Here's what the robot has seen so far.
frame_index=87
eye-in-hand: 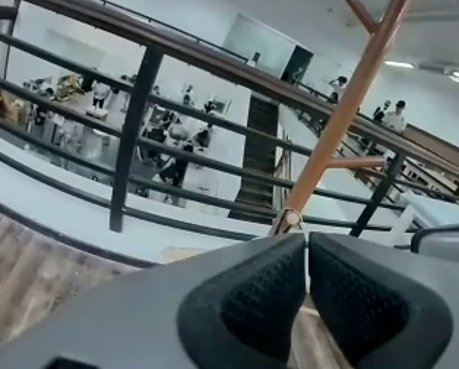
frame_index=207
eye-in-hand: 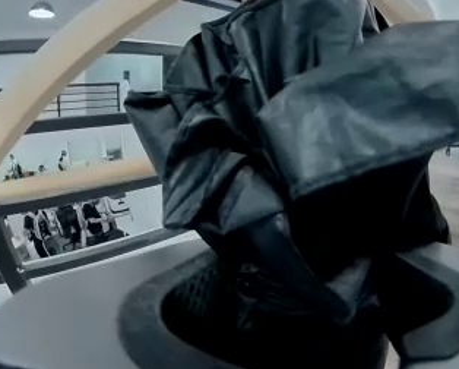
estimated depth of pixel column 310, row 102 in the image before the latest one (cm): 81
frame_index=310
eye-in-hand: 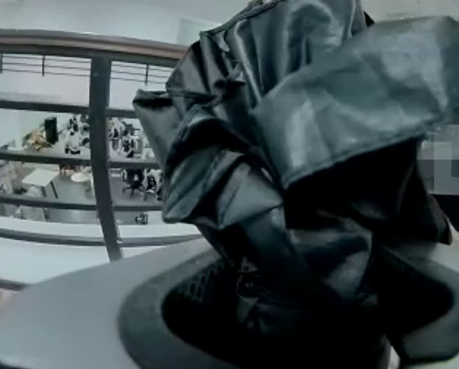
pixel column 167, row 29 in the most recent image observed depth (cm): 544
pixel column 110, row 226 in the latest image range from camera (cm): 95
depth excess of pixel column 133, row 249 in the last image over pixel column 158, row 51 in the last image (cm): 44
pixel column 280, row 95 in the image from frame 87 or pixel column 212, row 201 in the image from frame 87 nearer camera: pixel column 280, row 95 in the image from frame 87
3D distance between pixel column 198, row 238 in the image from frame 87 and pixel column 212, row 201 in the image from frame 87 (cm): 27
